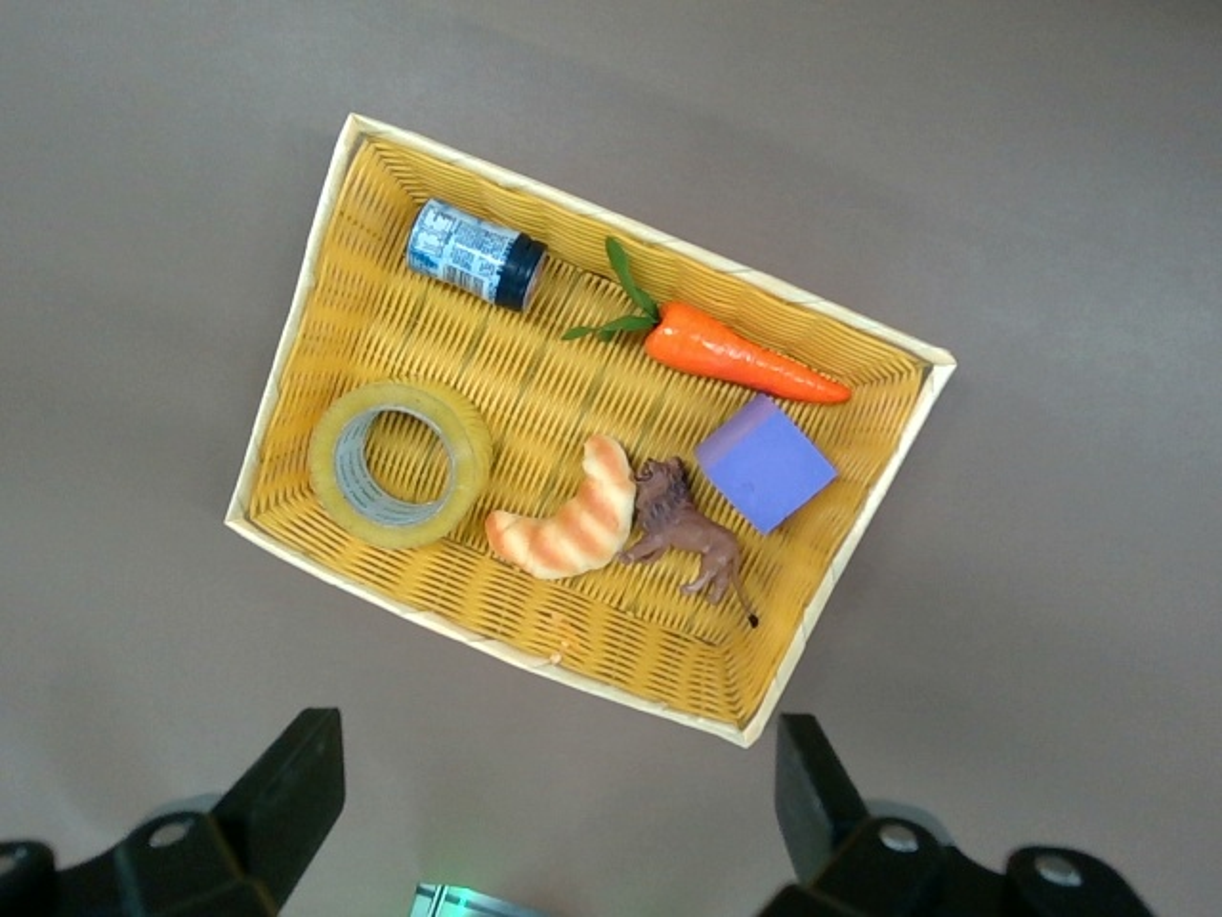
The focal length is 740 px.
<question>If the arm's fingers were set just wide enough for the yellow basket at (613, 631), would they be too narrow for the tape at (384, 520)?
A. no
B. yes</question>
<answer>A.</answer>
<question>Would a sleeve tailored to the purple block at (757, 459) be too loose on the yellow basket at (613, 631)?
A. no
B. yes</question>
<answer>A.</answer>
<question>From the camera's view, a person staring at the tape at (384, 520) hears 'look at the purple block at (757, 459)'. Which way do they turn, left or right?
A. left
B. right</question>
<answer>B.</answer>
